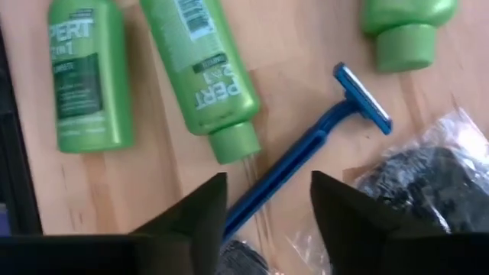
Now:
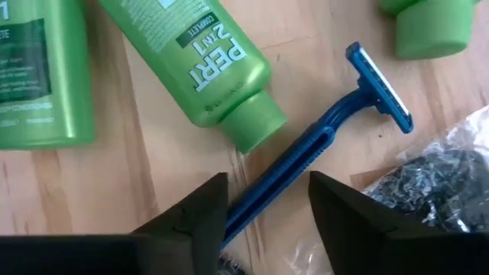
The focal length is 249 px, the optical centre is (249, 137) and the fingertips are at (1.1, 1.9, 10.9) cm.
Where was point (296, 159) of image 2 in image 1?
[295, 157]
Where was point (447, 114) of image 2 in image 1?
[424, 117]
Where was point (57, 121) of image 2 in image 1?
[107, 130]
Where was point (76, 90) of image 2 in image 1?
[118, 105]
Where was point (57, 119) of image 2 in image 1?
[107, 129]
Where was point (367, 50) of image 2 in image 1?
[350, 67]
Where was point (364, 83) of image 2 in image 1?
[349, 95]
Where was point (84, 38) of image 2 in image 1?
[125, 59]
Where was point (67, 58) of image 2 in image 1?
[112, 81]
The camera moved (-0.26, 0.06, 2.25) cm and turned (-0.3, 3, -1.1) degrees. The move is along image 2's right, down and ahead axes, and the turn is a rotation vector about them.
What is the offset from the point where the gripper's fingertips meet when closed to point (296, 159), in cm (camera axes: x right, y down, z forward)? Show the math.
In image 1: (295, 157)
Lens distortion: small
Corrected for the turn = (295, 157) rotated by (0.3, -3, 1.1) degrees = (281, 156)
Disparity in x = 281 - 296 = -15 px
Pixels from centre = 281 - 249 = 32 px
Depth = (focal length * move right - pixels from centre * move ahead) / disparity = (249 * (-0.26) - 32 * 2.25) / (-15) = (-64.74 - 72) / (-15) = -136.74 / (-15) = 9.1 cm
Right of the camera = (x - centre x) * depth / focal length = (296 - 249) * 9.1 / 249 = 1.7 cm
Down from the camera = (y - centre y) * depth / focal length = (159 - 137) * 9.1 / 249 = 0.8 cm
Offset = (right, down, depth) - fingertips = (1.7, 0.8, 9.1) - (1.1, 1.9, 10.9) = (0.6, -1.1, -1.8) cm
If I closed now, would that point be between the fingertips? maybe
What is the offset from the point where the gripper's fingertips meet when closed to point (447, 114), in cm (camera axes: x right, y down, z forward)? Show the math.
In image 1: (424, 117)
Lens distortion: small
Corrected for the turn = (424, 117) rotated by (0.3, -3, 1.1) degrees = (406, 120)
Disparity in x = 406 - 447 = -41 px
Pixels from centre = 406 - 249 = 157 px
Depth = (focal length * move right - pixels from centre * move ahead) / disparity = (249 * (-0.26) - 157 * 2.25) / (-41) = (-64.74 - 353.25) / (-41) = -417.99 / (-41) = 10.2 cm
Right of the camera = (x - centre x) * depth / focal length = (447 - 249) * 10.2 / 249 = 8.1 cm
Down from the camera = (y - centre y) * depth / focal length = (114 - 137) * 10.2 / 249 = -0.9 cm
Offset = (right, down, depth) - fingertips = (8.1, -0.9, 10.2) - (1.1, 1.9, 10.9) = (7.0, -2.8, -0.7) cm
If I closed now, would that point be between the fingertips? no
